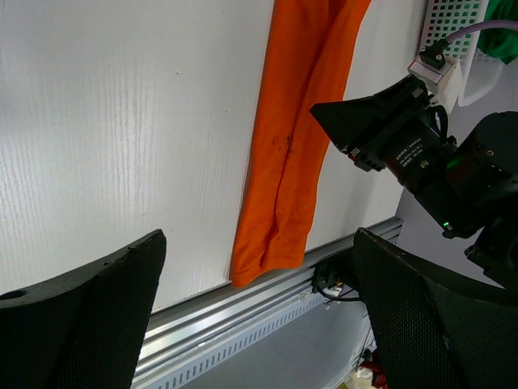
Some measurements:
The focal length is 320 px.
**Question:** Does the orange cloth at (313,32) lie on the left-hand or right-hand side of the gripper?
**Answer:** right

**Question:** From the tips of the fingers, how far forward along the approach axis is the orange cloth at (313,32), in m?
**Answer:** 0.309

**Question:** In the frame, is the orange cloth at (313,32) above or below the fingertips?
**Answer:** above

